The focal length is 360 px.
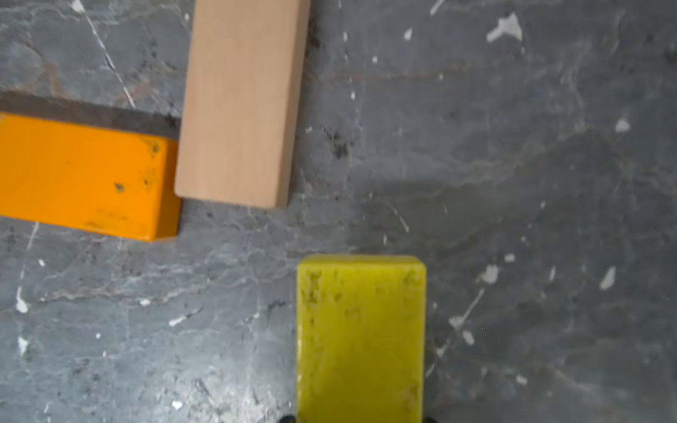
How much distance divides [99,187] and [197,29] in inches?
1.98

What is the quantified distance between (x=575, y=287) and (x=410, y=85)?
0.080 m

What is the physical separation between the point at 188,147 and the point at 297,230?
1.51 inches

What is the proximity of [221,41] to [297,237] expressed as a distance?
0.057 m

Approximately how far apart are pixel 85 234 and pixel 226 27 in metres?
0.077

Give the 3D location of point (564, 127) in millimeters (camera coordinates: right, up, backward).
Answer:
(71, 25, -112)

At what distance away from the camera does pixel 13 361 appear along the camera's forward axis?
0.126 m

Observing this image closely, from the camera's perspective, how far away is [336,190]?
11.7 cm

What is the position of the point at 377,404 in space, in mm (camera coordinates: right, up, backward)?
(9, -39, -78)

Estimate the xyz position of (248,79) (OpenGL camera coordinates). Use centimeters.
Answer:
(-2.5, 3.4, -10.5)

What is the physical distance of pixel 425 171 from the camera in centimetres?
11.5

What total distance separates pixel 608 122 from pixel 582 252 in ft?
0.128

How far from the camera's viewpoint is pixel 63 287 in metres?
0.125

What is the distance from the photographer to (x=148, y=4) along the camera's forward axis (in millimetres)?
123

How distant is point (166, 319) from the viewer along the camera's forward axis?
121mm

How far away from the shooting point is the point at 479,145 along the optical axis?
11.4cm

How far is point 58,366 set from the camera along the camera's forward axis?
12.4 cm

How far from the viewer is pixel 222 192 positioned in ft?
0.347
